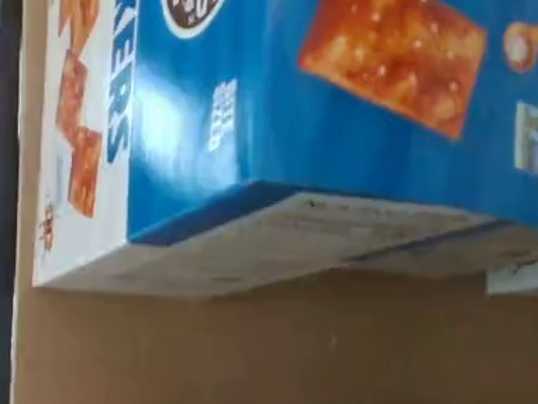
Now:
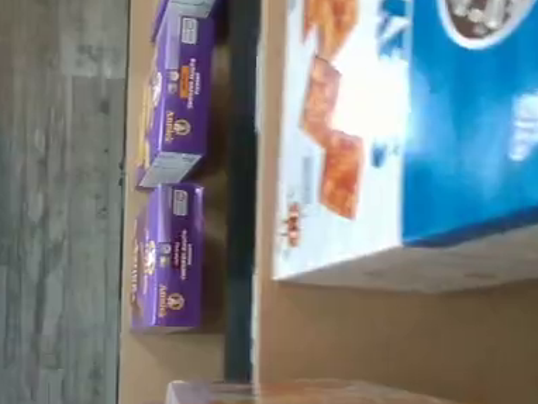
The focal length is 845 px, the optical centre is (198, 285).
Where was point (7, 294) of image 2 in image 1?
out of view
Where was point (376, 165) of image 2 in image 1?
[110, 161]
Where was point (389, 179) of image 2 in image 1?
[118, 175]
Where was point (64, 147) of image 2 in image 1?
out of view
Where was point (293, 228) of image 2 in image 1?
[48, 231]
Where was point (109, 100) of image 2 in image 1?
out of view
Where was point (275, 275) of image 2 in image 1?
[34, 281]
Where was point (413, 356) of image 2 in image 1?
[180, 364]
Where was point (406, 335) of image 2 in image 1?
[173, 343]
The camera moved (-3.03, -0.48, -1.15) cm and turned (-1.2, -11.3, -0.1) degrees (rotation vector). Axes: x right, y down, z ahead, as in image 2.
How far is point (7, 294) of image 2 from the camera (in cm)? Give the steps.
Match in image 1: out of view, so can't triangulate
Depth ≈ 105.7 cm
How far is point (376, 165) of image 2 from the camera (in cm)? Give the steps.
Match in image 1: (110, 161)
Lens distortion: small
Without the rotation = (110, 161) rotated by (1.2, 11.3, 0.1) degrees = (277, 143)
Parallax in x = 277 - 376 = -99 px
Pixels from centre = 277 - 198 = 79 px
Depth = (focal length × move right - pixels from centre × move ahead) / parallax = (845 × (-3.03) - 79 × (-1.15)) / (-99) = (-2560.35 - (-90.85)) / (-99) = -2469.5 / (-99) = 24.9 cm
